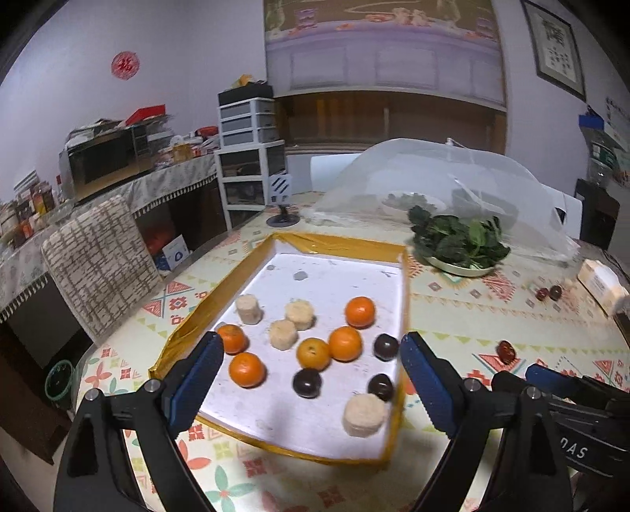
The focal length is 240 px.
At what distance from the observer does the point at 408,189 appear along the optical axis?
0.561 m

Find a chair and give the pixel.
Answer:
[99, 264]

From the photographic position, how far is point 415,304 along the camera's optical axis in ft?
1.011

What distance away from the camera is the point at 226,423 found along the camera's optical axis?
0.177 m

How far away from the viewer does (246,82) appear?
116.7 centimetres

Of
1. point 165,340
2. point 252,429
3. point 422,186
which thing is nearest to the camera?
point 252,429

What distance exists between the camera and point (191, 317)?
0.249 metres

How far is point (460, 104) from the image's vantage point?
40.63 inches

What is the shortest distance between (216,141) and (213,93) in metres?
0.518

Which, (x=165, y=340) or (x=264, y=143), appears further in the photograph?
(x=264, y=143)

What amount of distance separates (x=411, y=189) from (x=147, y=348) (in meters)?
0.640

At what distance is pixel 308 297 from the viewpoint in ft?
1.080

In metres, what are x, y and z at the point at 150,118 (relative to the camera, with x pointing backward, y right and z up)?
(-1.078, -1.047, 0.959)

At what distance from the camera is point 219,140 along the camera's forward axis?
1.402 m

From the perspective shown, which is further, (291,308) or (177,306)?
(177,306)

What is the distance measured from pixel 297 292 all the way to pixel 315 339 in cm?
11.8

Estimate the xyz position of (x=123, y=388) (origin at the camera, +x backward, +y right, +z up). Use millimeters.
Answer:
(-196, -226, -144)

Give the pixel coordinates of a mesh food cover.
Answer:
(433,181)

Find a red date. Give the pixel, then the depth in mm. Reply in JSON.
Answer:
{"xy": [505, 351], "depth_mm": 202}

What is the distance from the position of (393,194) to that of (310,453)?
0.570 m
